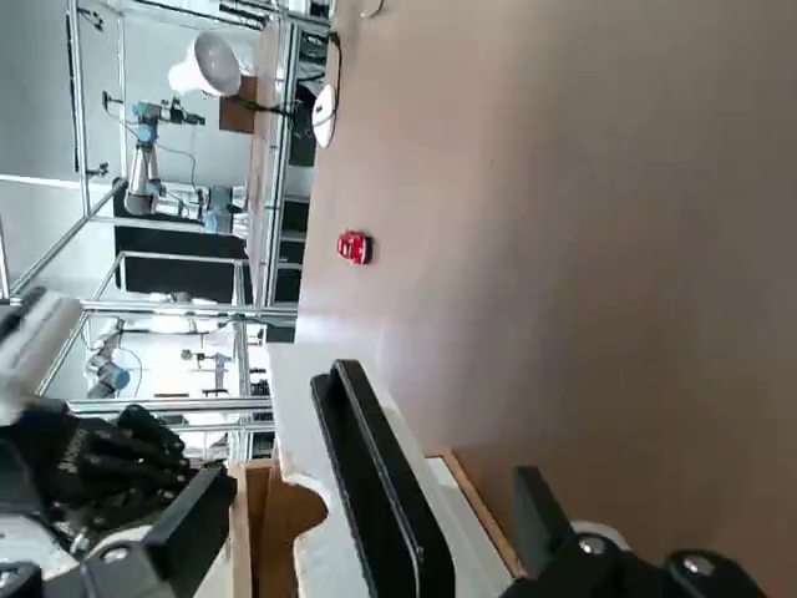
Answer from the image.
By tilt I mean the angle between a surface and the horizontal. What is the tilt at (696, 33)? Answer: Approximately 0°
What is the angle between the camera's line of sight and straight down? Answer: Approximately 69°
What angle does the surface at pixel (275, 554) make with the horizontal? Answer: Approximately 79°
